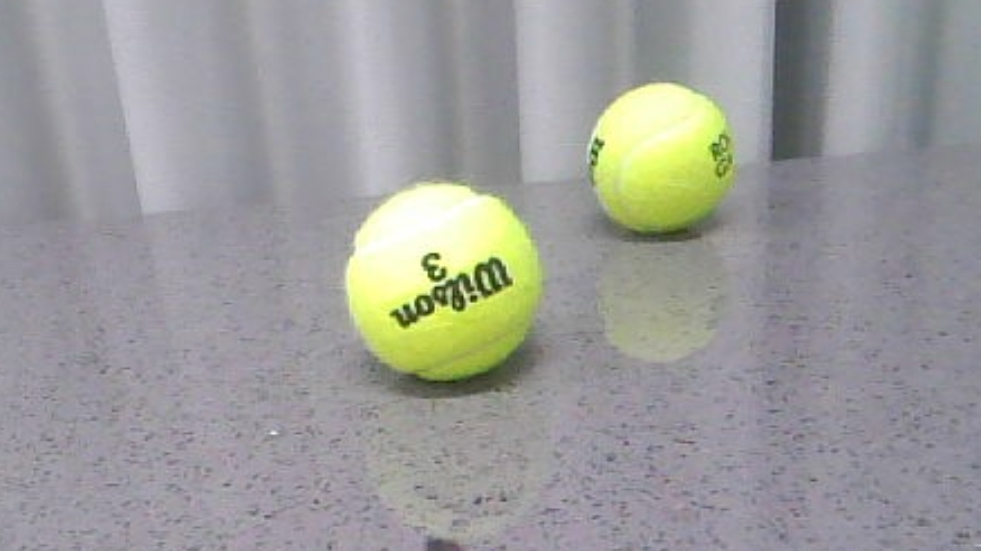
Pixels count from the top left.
### the depth at the tennis ball at (444,269)?
A: 14.1 inches B: 42.4 inches C: 24.5 inches D: 73.4 inches
A

### Not the length, the width: how wide is the tennis ball at (444,269)?
A: 5.4 inches B: 2.6 inches
B

